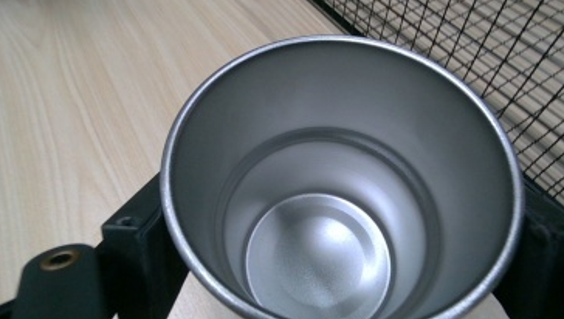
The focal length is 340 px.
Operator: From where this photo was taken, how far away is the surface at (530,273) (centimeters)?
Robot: 6.2 cm.
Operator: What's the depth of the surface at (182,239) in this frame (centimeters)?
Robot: It's 5.9 cm away.
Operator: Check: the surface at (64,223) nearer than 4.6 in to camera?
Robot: No.
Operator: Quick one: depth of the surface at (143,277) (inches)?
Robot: 2.5 in, roughly.
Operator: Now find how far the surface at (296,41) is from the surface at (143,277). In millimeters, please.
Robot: Around 62 mm.
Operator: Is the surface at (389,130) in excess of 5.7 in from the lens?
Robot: No.
